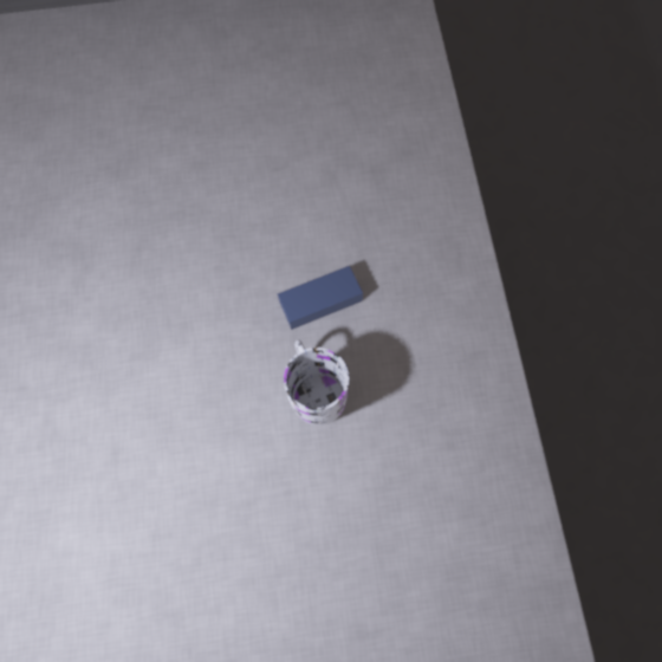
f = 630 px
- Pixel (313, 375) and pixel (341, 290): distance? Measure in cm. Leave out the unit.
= 15
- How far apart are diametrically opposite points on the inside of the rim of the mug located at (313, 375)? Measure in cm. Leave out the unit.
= 9
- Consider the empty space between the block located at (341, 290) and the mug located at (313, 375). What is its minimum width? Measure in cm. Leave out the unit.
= 5
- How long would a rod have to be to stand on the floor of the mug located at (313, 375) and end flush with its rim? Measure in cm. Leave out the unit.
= 12
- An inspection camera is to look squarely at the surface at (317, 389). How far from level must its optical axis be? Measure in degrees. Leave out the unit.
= 90
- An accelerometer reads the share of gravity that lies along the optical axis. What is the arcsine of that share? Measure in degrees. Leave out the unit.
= 70
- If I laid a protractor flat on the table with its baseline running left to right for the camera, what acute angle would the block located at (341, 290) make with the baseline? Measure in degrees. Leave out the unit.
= 23
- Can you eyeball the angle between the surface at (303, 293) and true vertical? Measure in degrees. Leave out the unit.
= 90
